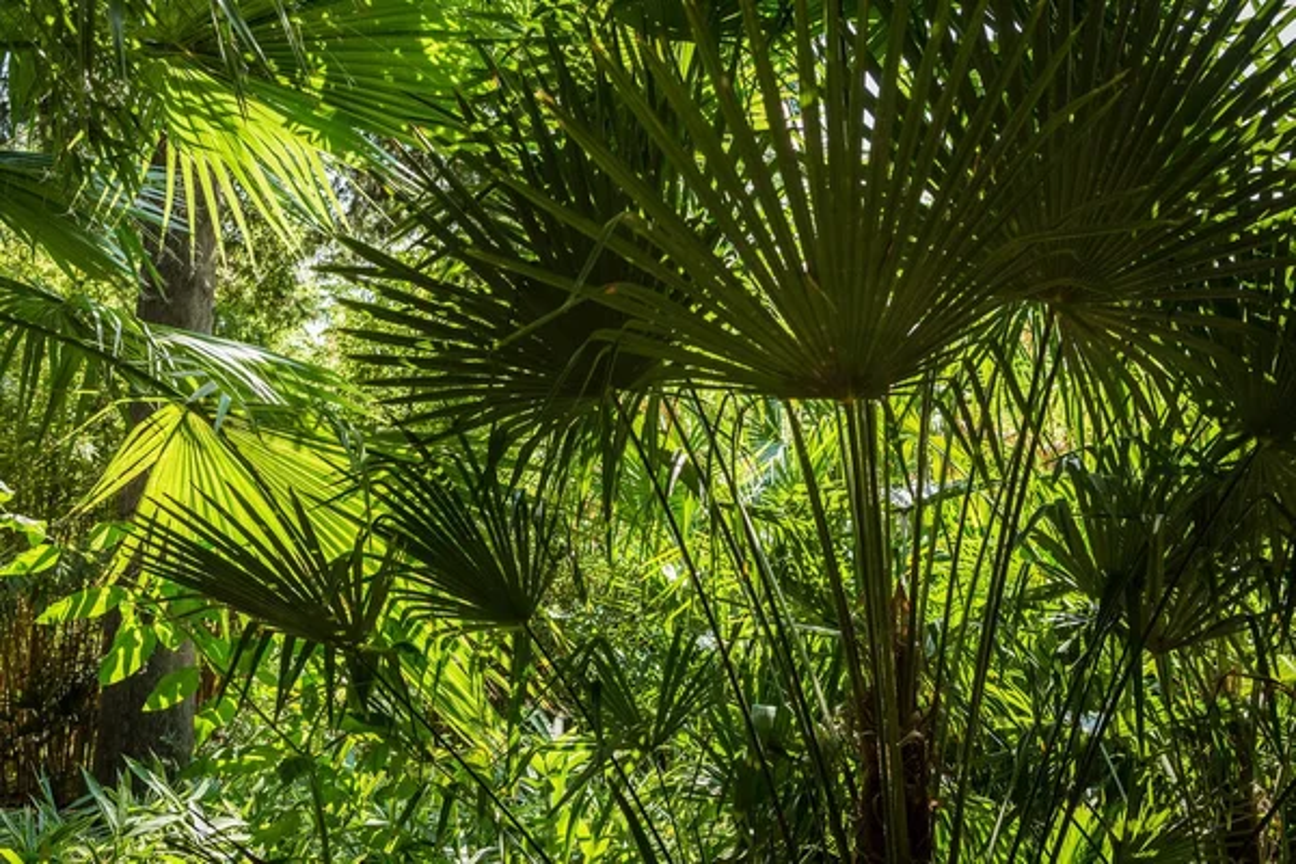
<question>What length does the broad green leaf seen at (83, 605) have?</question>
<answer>about 0.19m</answer>
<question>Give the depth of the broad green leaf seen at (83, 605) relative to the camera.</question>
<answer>about 4.41m</answer>
